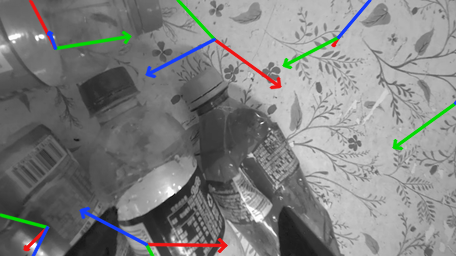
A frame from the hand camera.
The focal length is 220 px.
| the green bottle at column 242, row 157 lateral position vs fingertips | Right by 3.3 cm |
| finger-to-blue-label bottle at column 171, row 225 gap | 2.6 cm |
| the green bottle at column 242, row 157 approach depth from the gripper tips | 5.6 cm |
